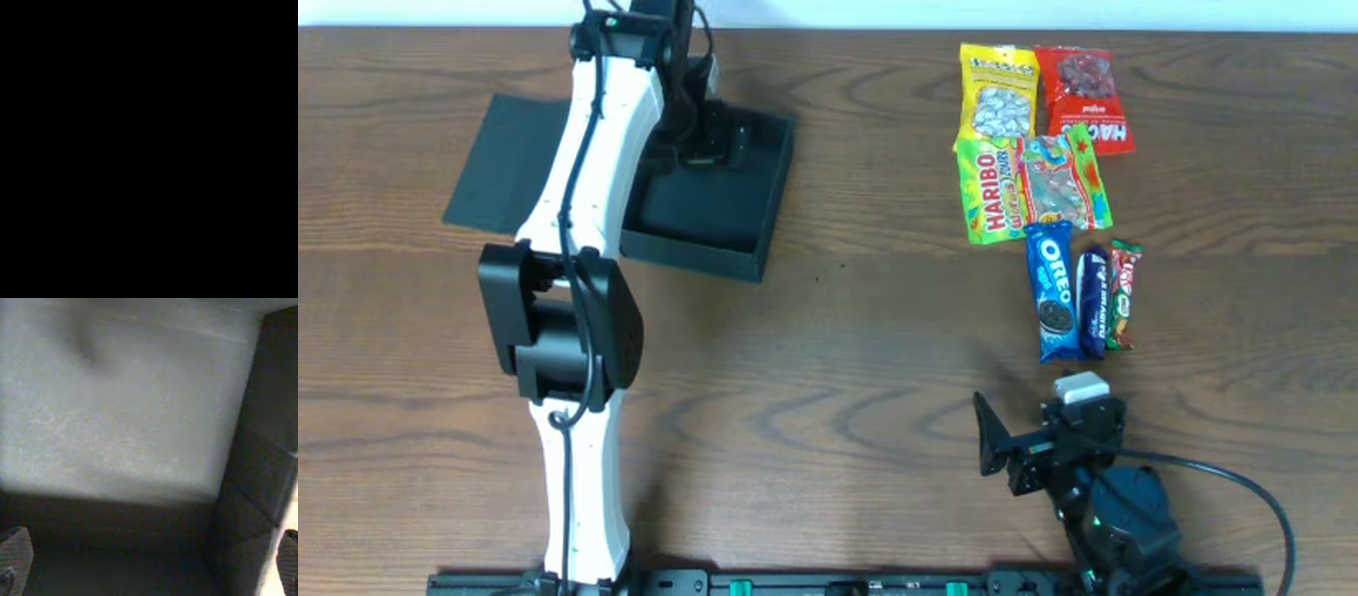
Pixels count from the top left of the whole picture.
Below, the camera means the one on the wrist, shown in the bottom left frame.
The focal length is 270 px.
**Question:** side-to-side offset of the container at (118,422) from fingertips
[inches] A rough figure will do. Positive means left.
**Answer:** 1

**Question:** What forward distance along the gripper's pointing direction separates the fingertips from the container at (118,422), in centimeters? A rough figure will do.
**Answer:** 11

